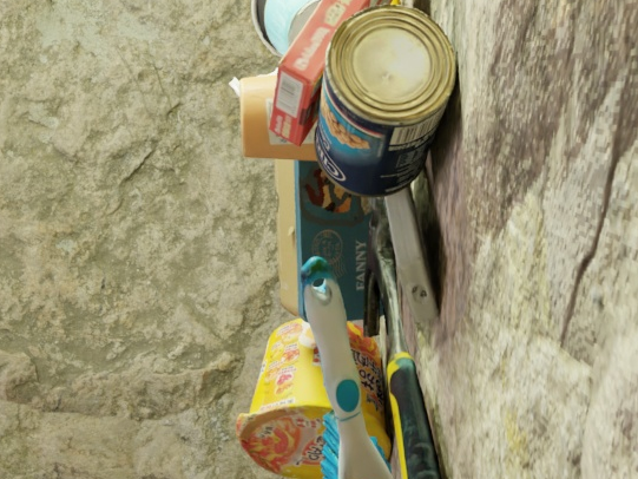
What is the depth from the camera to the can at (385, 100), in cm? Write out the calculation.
Edge pixels: (385, 5), (385, 195)
Real size across the line of sight: about 11.5 cm
Apparent size = 195 - 5 = 190 px
Focal length: about 1080 px
Distance = focal length * real size / apparent size = 1080 * 11.5 / 190 = 65.4 cm
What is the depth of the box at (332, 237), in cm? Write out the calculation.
Edge pixels: (299, 160), (299, 314)
Real size across the line of sight: about 13.1 cm
Apparent size = 314 - 160 = 154 px
Distance = focal length * real size / apparent size = 1080 * 13.1 / 154 = 91.9 cm
